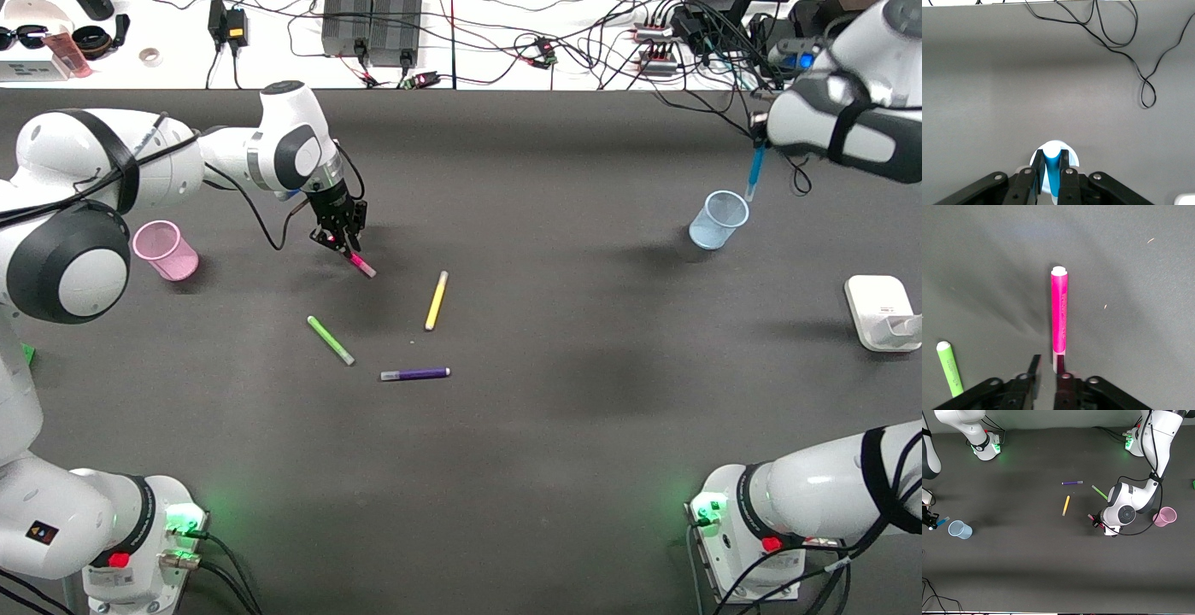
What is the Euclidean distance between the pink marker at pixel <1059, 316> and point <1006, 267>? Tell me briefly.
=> Around 0.073 m.
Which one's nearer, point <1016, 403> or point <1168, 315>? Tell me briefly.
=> Point <1016, 403> is nearer.
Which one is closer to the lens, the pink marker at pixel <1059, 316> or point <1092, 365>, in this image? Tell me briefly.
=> That's the pink marker at pixel <1059, 316>.
